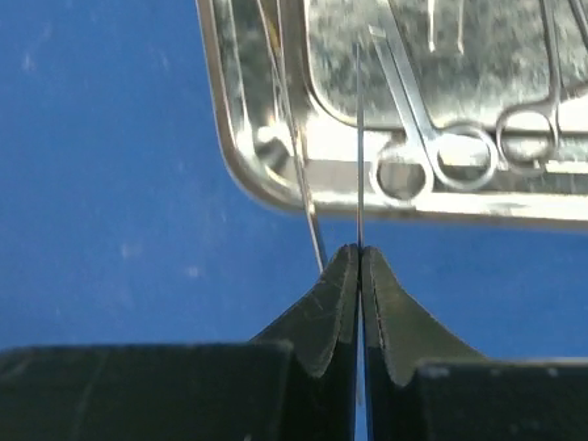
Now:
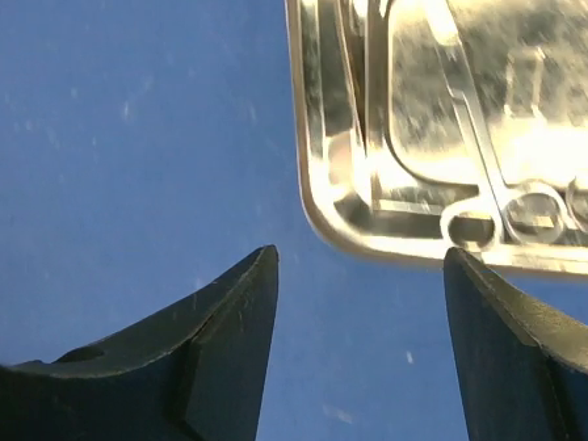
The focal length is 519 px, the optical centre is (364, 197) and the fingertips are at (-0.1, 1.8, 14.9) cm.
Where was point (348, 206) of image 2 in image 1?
[272, 158]
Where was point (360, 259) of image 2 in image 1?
[290, 214]
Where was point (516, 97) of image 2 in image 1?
[439, 31]
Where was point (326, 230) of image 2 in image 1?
[251, 185]
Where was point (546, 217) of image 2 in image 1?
[478, 159]
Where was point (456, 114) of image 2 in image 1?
[377, 52]
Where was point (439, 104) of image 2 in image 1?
[358, 41]
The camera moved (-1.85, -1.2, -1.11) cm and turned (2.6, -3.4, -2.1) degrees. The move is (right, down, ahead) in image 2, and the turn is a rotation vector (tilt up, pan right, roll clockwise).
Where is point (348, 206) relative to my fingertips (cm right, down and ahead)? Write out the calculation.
Same point in image 1: (272, 158)
Lens distortion: small
With the camera's turn undone = (272, 158) rotated by (-2.6, 3.4, 2.1) degrees = (305, 179)
Shift in x = 305 - 348 = -43 px
Pixels from centre = 305 - 364 = -59 px
Depth = (focal length * move right - pixels from centre * move ahead) / shift = (519 * (-1.85) - (-59) * (-1.11)) / (-43) = (-960.15 - 65.49) / (-43) = -1025.64 / (-43) = 23.9 cm
Right of the camera = (x - centre x) * depth / focal length = (348 - 364) * 23.9 / 519 = -0.7 cm
Down from the camera = (y - centre y) * depth / focal length = (206 - 197) * 23.9 / 519 = 0.4 cm
From the fingertips = (right, down, depth) - fingertips = (-0.7, 0.4, 23.9) - (-0.1, 1.8, 14.9) = (-0.6, -1.4, 9.0) cm
Would the fingertips close on that exact spot? no
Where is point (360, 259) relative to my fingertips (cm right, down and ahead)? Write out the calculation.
Same point in image 1: (290, 214)
Lens distortion: small
With the camera's turn undone = (290, 214) rotated by (-2.6, 3.4, 2.1) degrees = (320, 235)
Shift in x = 320 - 360 = -40 px
Pixels from centre = 320 - 364 = -44 px
Depth = (focal length * move right - pixels from centre * move ahead) / shift = (519 * (-1.85) - (-44) * (-1.11)) / (-40) = (-960.15 - 48.84) / (-40) = -1008.99 / (-40) = 25.2 cm
Right of the camera = (x - centre x) * depth / focal length = (360 - 364) * 25.2 / 519 = -0.2 cm
Down from the camera = (y - centre y) * depth / focal length = (259 - 197) * 25.2 / 519 = 3.0 cm
From the fingertips = (right, down, depth) - fingertips = (-0.2, 3.0, 25.2) - (-0.1, 1.8, 14.9) = (-0.1, 1.2, 10.3) cm
Would the fingertips close on that exact spot? no
